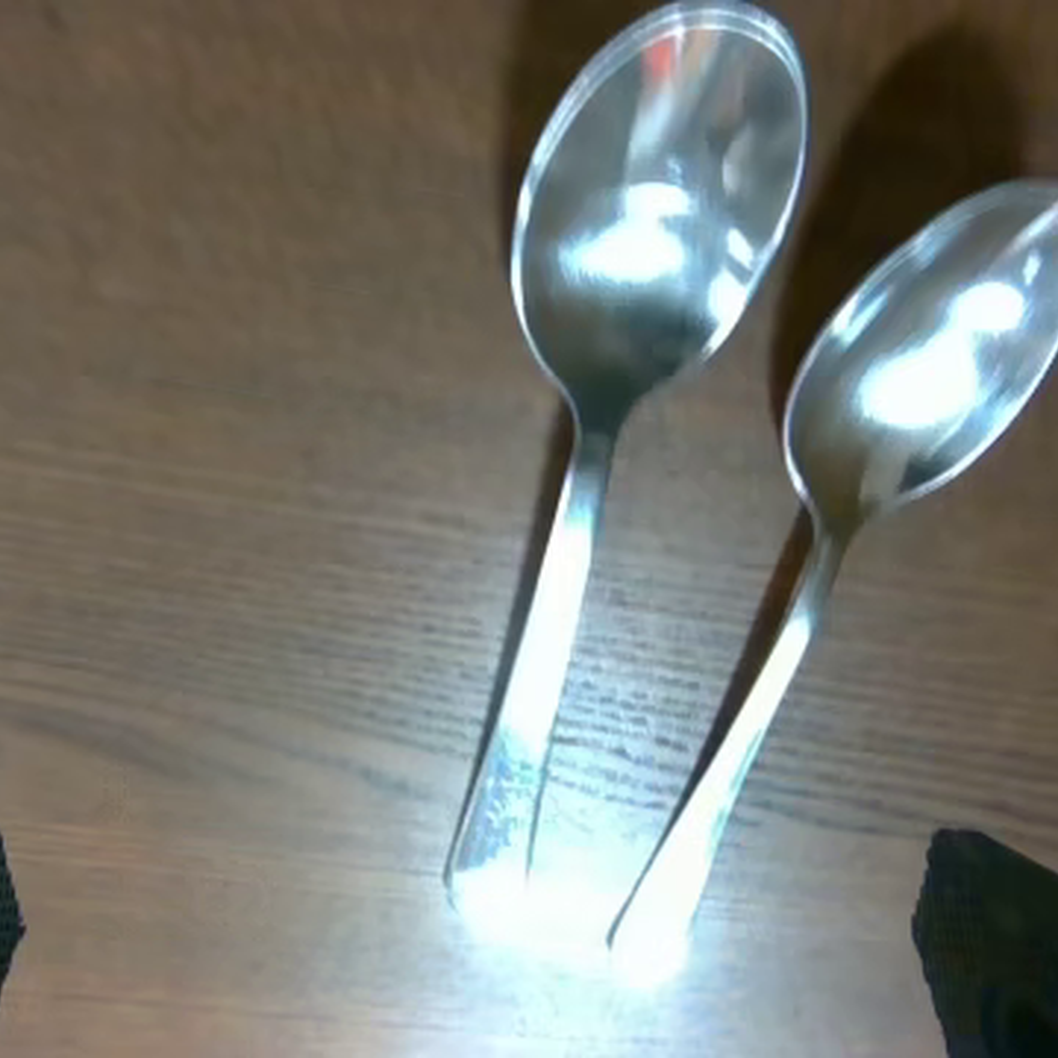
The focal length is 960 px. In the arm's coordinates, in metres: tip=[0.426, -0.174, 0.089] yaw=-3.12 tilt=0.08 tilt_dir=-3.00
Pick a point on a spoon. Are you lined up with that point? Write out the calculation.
Spoon: at (944, 336)
Where the gripper would land: (419, 507)
Gap right in the picture ≈ 0.083 m
Gap up in the picture ≈ 0.037 m
Picture right, in the arm's axes = (cos(yaw), sin(yaw)) = (cos(-3.12), sin(-3.12)) = (-1.000, -0.022)
Picture up, in the arm's axes = (-sin(yaw), cos(yaw)) = (0.022, -1.000)
Move = gap right × picture right + gap up × picture up = 0.083 × (-1.000, -0.022) + 0.037 × (0.022, -1.000) = (-0.082, -0.039) m
New position = tip + move = (0.426, -0.174) + (-0.082, -0.039) = (0.344, -0.213) m
Distance to move = √((-0.082)² + (-0.039)²) = 0.091 m
Lined up (within 0.02 m)? 0.091 ≥ 0.02, so no
